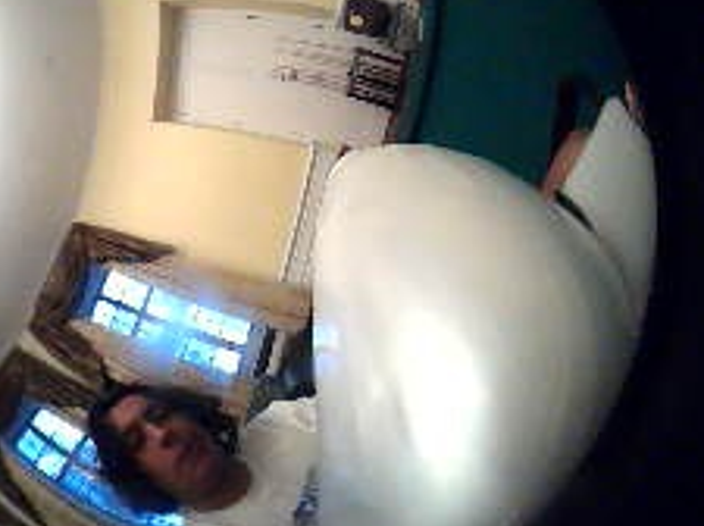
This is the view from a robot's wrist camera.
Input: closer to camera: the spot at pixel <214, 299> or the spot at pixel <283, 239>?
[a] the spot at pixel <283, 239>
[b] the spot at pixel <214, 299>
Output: b
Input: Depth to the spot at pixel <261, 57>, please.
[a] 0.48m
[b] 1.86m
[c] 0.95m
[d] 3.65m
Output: b
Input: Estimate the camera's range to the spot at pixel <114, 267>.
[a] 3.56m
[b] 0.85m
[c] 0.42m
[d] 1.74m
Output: d
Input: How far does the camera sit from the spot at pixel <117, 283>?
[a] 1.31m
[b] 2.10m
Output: b
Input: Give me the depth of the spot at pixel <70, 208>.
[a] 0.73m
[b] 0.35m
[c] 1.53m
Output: c
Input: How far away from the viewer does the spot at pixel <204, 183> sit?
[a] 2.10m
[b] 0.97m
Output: a
